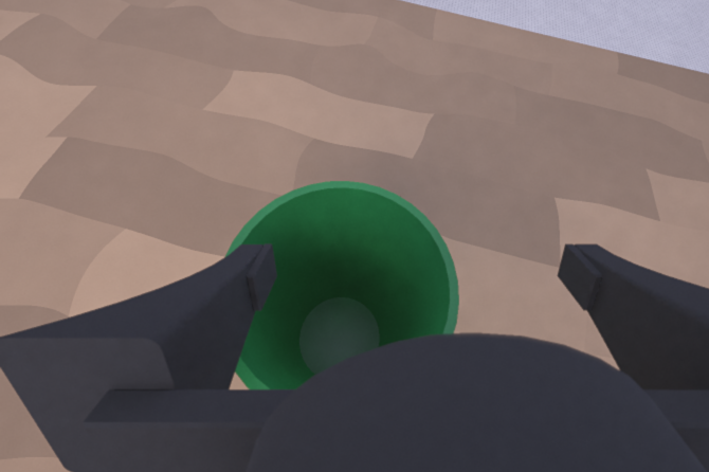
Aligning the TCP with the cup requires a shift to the left.
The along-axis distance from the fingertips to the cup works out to 7.4 cm.
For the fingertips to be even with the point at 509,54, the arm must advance 31.0 cm.
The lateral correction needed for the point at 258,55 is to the left.
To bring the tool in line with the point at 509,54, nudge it right.
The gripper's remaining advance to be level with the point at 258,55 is 26.3 cm.
